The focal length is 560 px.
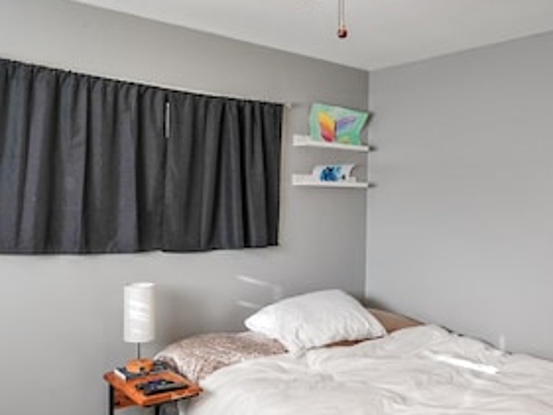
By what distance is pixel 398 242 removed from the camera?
3857 millimetres

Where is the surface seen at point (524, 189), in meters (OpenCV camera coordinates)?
(1.42, -0.10, 3.20)

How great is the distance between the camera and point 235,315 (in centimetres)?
335

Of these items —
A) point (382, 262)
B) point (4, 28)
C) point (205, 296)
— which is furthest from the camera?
point (382, 262)

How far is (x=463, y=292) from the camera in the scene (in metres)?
3.47

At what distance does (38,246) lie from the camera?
8.61ft

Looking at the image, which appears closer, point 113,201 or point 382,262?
point 113,201

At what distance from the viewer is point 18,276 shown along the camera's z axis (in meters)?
2.61

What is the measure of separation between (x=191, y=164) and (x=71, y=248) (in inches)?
32.5

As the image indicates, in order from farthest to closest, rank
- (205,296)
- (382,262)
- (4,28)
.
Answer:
(382,262), (205,296), (4,28)

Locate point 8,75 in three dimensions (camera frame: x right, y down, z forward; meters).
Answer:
(-1.22, -0.60, 2.56)

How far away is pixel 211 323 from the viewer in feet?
10.7

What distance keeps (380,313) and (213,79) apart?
180 centimetres

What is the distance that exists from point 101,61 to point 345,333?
196cm

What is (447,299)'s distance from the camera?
11.6 ft

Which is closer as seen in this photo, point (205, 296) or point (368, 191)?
point (205, 296)

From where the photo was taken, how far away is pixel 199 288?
3213 millimetres

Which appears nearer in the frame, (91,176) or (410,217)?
(91,176)

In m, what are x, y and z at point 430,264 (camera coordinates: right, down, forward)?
(1.01, 0.38, 3.66)

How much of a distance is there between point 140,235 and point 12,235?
639 millimetres

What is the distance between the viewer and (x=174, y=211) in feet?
10.1

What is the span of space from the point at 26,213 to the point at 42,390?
2.82 ft

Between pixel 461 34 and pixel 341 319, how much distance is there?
1777 mm
